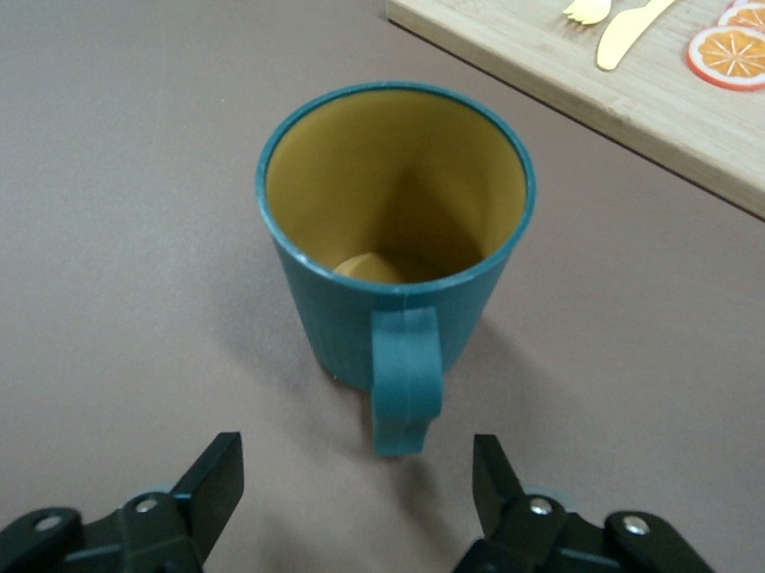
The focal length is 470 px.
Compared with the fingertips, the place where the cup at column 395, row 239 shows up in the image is higher.
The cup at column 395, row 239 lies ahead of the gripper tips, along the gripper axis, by 2.9 inches.
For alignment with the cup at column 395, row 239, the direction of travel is right.
